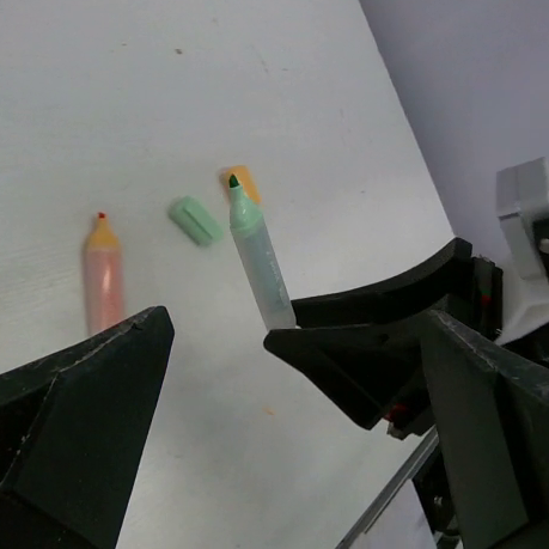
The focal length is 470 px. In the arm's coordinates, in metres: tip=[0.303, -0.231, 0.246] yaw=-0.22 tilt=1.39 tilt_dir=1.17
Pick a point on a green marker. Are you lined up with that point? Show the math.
Green marker: at (245, 217)
Going straight down, the gripper lands at: (55, 398)
Error right in the image ~ 0.026 m
Error up in the image ~ 0.077 m
Image right, in the arm's axes = (cos(yaw), sin(yaw)) = (cos(-0.22), sin(-0.22)) = (0.976, -0.218)
Image up, in the arm's axes = (-sin(yaw), cos(yaw)) = (0.218, 0.976)
Move = error right * image right + error up * image up = 0.026 * (0.976, -0.218) + 0.077 * (0.218, 0.976) = (0.042, 0.069) m
Goal = tip + move = (0.303, -0.231) + (0.042, 0.069) = (0.345, -0.162) m
Length of the move = sqrt(0.042**2 + 0.069**2) = 0.081 m
Lined up (within 0.02 m)? 0.081 >= 0.02, so no
